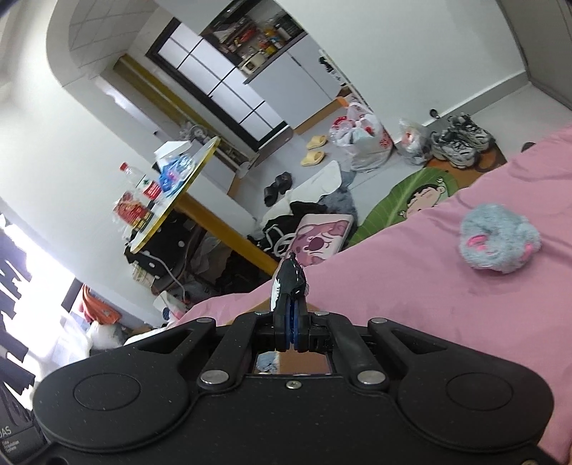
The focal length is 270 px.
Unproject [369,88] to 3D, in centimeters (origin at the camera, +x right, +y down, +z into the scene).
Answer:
(34.3, -67.5, 104.1)

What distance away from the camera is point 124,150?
4.231 ft

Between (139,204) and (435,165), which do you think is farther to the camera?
(435,165)

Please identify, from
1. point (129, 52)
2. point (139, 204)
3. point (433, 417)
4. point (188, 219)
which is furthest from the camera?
point (129, 52)

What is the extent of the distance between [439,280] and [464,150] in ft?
2.670

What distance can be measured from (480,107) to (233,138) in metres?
2.618

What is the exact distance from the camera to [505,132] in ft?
2.626

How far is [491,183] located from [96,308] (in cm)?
243.0

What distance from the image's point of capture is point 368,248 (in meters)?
0.417

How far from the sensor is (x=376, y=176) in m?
1.261

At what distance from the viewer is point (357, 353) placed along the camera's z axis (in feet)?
0.226

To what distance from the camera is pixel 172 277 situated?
1.271 m

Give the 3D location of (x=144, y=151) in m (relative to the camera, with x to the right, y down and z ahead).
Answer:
(-0.895, -0.516, 1.371)

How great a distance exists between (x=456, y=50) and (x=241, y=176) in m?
2.467

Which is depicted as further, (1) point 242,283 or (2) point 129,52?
(2) point 129,52

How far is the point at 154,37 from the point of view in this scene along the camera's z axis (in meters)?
2.015

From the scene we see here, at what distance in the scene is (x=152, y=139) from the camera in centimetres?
146.0

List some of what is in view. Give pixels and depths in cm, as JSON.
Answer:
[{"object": "grey-blue fluffy plush", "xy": [501, 243], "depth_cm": 20.9}]
